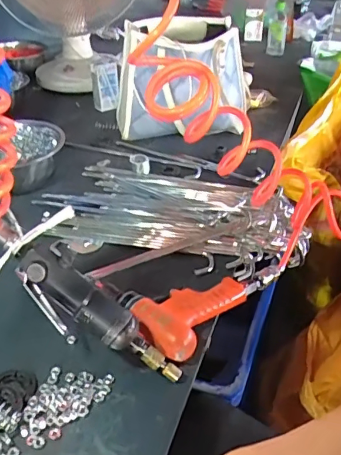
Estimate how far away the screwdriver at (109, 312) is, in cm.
49.3
